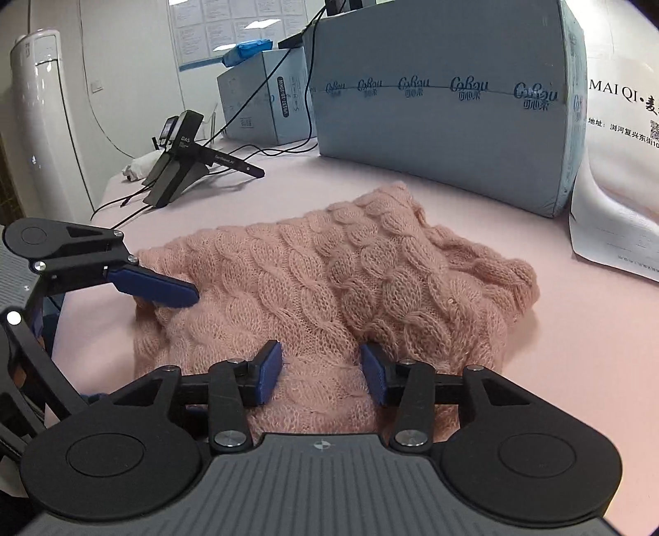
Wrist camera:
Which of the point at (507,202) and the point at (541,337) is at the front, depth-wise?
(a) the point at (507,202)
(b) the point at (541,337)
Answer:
b
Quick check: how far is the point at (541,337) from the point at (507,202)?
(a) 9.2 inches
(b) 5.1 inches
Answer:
a
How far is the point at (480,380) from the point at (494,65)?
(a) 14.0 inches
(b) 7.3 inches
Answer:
a
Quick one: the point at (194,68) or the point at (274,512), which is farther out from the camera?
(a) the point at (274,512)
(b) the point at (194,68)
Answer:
b
